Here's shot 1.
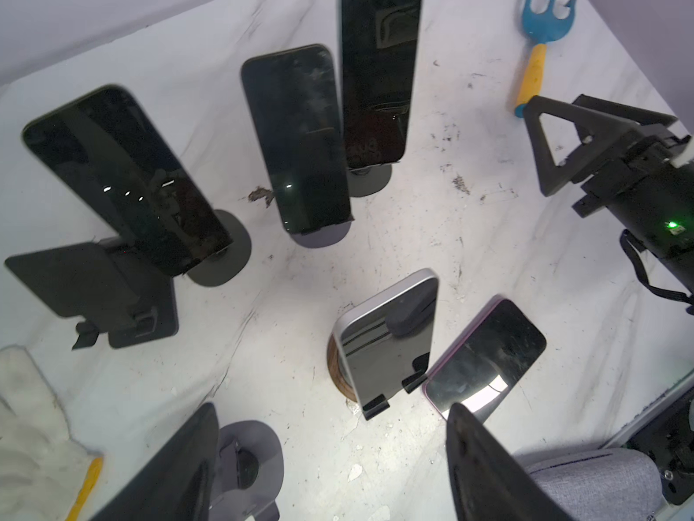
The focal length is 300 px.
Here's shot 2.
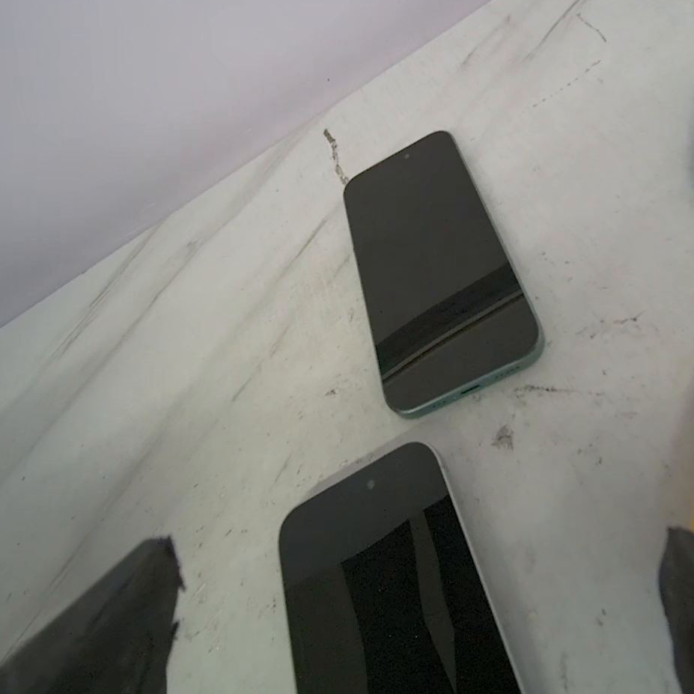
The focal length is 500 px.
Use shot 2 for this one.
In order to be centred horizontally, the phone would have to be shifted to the left.
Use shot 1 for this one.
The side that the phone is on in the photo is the right.
